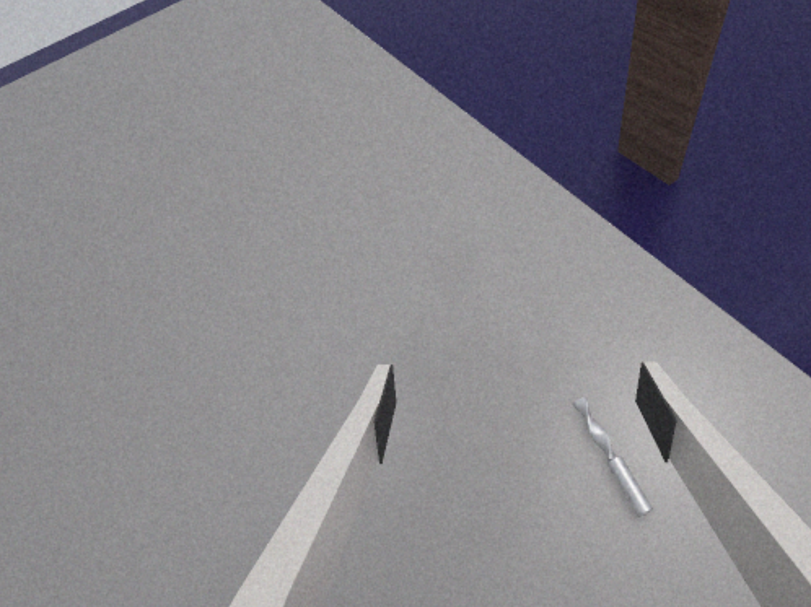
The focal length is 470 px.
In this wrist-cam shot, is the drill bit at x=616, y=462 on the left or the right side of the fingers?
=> right
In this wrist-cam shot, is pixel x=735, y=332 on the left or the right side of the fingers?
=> right
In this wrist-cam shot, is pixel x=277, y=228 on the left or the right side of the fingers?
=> left
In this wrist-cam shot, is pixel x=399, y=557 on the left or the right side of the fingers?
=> left
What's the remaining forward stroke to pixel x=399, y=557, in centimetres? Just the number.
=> 8.3
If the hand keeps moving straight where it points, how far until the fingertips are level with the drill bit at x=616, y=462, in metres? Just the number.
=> 0.108
